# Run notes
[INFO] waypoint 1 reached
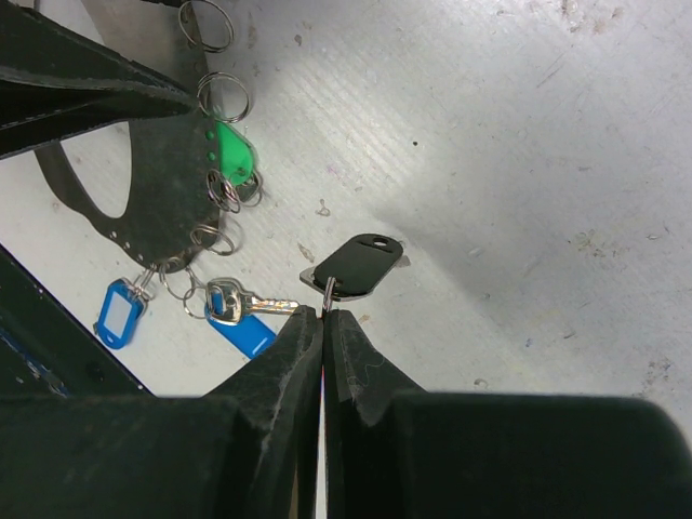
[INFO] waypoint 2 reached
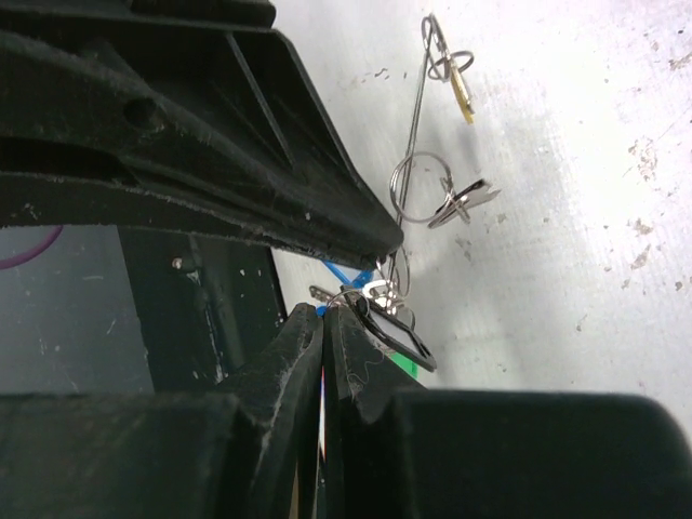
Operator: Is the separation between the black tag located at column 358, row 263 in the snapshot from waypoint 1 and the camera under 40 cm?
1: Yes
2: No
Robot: 1: Yes
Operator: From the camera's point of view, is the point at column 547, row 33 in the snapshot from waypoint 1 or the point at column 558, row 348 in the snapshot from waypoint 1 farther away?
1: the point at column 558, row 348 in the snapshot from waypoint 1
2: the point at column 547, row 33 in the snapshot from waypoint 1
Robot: 1: the point at column 558, row 348 in the snapshot from waypoint 1
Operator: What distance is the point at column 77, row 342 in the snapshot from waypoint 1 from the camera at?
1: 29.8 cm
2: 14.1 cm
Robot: 1: 29.8 cm
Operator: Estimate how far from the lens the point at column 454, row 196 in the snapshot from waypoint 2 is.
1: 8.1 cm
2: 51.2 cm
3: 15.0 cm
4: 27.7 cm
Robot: 4: 27.7 cm
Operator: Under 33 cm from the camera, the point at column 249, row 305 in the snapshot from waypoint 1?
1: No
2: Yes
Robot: 2: Yes
